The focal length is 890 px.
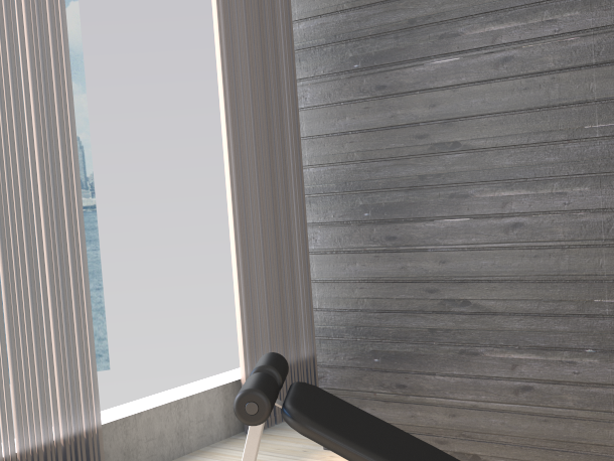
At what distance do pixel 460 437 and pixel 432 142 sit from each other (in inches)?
46.5

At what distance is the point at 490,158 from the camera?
344 centimetres

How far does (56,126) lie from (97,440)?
1.26m

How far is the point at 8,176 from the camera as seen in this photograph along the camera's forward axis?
3195 mm

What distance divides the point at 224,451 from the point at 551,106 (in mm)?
2064

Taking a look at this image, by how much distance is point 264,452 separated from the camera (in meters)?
4.00

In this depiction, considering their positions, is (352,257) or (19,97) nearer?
(19,97)

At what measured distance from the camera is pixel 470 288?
3.53m

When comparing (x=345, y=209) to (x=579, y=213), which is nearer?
(x=579, y=213)

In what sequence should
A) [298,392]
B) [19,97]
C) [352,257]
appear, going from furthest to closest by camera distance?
[352,257] > [19,97] > [298,392]

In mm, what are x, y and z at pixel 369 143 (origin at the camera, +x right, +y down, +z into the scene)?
(259, -360, 3736)

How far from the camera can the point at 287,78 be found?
15.3 ft

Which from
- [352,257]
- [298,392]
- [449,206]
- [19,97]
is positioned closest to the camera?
[298,392]

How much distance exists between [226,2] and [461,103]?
1379 millimetres

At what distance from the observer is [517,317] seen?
3431 mm

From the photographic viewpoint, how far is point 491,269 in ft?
11.4

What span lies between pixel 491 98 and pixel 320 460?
5.47 feet

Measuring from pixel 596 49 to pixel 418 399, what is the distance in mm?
1516

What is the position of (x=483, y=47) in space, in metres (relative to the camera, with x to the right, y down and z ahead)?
(0.66, -0.69, 3.43)

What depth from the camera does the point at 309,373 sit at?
15.5 feet

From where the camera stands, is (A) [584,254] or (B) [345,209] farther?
(B) [345,209]

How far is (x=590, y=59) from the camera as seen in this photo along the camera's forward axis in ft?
10.5

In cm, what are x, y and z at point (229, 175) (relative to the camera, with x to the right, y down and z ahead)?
(-37, -26, 424)
